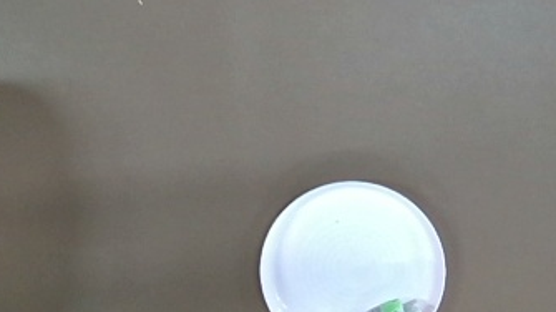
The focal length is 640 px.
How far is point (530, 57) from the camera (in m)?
0.616
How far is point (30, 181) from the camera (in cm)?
65.6
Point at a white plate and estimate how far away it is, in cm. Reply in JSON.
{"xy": [351, 249], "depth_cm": 65.0}
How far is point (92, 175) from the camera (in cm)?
65.2
